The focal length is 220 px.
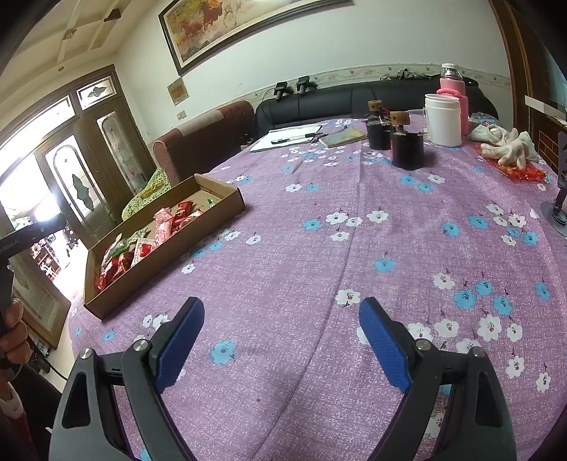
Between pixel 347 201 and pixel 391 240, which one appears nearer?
pixel 391 240

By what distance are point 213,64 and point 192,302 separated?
2.37 meters

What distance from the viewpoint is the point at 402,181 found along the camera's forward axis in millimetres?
275

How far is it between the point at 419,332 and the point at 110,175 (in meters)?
3.49

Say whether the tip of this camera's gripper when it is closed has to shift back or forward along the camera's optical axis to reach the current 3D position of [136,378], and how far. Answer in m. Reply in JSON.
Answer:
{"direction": "back", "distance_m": 0.081}

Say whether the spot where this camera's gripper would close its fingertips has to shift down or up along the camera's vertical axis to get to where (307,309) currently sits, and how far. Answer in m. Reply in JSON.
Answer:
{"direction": "down", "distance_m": 0.022}

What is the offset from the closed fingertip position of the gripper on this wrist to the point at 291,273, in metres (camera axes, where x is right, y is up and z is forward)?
(0.008, 0.003, 0.083)

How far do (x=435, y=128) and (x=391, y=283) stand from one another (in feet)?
1.25

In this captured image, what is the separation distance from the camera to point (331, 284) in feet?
0.62

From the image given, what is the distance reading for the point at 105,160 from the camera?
7.135 ft

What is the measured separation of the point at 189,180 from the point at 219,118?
1.33 m

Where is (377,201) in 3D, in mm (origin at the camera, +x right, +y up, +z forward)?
(122, 49, 259)

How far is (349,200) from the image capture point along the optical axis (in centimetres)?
27.7

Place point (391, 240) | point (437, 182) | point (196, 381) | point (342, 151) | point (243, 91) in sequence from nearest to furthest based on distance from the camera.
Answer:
1. point (196, 381)
2. point (391, 240)
3. point (437, 182)
4. point (342, 151)
5. point (243, 91)

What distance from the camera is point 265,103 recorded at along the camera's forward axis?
1534mm

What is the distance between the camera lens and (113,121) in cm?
212.7

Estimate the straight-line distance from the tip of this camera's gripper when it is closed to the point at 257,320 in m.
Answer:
0.07

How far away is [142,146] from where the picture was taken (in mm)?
2676

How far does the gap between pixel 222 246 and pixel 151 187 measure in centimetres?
250.0

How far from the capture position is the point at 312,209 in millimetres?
287

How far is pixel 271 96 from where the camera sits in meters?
1.60

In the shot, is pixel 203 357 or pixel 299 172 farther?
pixel 299 172

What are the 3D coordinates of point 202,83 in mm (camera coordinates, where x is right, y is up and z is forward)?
(-843, 1642, 1757)

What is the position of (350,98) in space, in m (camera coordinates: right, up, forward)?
(0.457, 0.943, 1.194)

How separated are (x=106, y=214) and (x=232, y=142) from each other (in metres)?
2.26

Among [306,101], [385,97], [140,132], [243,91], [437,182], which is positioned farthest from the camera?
[140,132]

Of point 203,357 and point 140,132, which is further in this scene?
point 140,132
